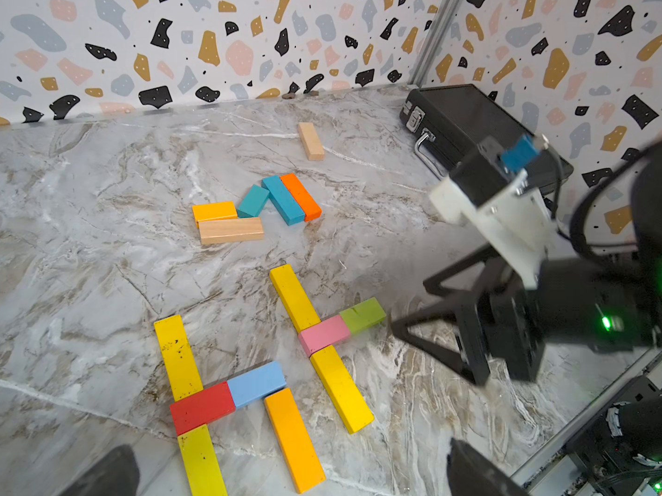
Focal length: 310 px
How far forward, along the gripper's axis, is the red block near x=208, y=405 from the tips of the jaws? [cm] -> About 17.0 centimeters.
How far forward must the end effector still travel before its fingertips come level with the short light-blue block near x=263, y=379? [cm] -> About 19.8 centimeters.
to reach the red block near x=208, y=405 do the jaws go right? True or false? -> False.
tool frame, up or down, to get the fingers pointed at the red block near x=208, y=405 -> Down.
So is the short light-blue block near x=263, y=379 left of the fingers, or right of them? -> Left.
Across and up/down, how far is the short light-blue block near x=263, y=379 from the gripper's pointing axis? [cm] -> Left 2.9 centimeters and down 15.6 centimeters.
